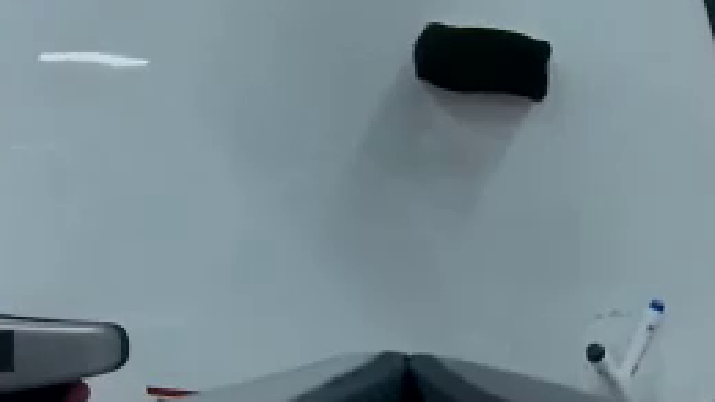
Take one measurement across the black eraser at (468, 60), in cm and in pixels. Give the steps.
Physical size ≈ 11.9 cm
Edge pixels: (412, 55), (549, 69)
Size in pixels = √((549 - 412)² + (69 - 55)²) = 138 px
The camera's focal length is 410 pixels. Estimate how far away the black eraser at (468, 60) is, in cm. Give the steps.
Depth = focal length · physical size / size in pixels = 410 · 11.9 / 138 = 35.4 cm
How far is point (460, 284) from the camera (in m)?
0.38
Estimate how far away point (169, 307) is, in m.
0.42
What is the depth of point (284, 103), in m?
0.40
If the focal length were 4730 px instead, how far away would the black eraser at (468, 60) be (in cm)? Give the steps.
Depth = focal length · physical size / size in pixels = 4730 · 11.9 / 138 = 407.9 cm
